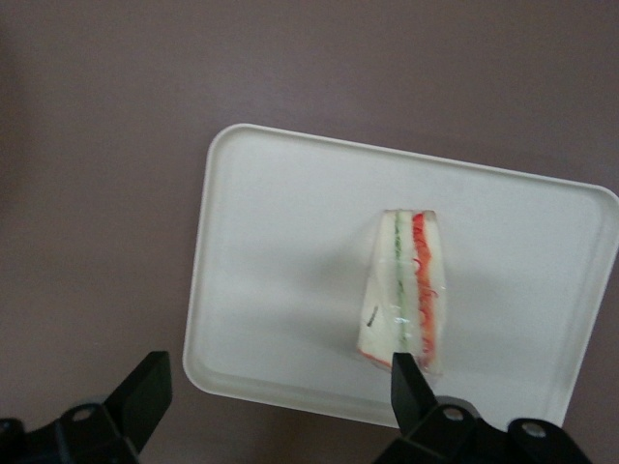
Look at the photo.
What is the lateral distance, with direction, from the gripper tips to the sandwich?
9.9 centimeters to the right.

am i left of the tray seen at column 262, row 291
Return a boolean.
False

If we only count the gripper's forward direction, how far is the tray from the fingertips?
20.0 centimeters.

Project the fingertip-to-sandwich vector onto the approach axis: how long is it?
17.3 centimeters.

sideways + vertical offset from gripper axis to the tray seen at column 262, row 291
3.5 centimeters to the left, 3.4 centimeters down.

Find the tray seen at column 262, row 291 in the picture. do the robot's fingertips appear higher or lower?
Lower.

